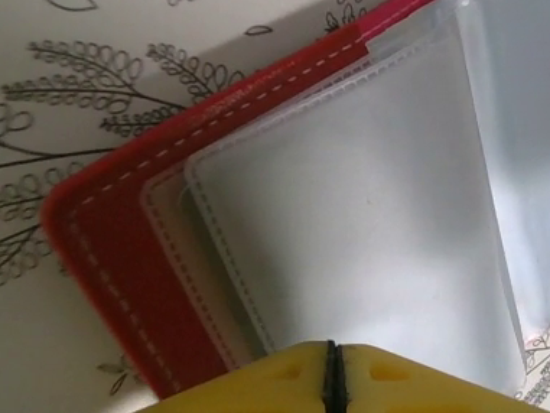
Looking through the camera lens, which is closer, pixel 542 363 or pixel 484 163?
pixel 484 163

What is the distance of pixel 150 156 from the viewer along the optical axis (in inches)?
3.31

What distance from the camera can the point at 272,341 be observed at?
101 mm

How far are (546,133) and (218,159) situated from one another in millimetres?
87

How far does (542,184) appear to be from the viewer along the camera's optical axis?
0.134 metres

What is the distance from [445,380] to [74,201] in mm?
56

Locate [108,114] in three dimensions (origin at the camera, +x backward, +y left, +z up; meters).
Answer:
(-0.084, 0.024, 0.014)

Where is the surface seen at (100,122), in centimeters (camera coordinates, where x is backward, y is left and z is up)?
(-8.4, 2.5, 1.2)

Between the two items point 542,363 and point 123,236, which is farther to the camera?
point 542,363

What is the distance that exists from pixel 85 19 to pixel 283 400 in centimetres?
5.8

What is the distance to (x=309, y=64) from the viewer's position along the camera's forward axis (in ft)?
0.304

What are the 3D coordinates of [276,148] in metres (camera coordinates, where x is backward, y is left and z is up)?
(-0.090, 0.000, 0.009)

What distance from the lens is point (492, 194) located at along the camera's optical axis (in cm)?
12.5

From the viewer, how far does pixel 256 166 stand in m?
0.089

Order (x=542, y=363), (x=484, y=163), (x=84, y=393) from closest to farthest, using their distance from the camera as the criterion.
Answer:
(x=84, y=393) → (x=484, y=163) → (x=542, y=363)

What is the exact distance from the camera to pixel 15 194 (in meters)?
0.082

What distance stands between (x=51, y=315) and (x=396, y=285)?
0.061 meters

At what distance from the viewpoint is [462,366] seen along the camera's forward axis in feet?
0.421

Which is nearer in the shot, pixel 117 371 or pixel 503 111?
pixel 117 371

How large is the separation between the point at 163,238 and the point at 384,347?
5.1 cm

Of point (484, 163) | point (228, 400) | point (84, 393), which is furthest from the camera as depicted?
point (484, 163)

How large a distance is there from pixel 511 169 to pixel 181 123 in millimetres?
80

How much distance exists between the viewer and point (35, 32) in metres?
0.077
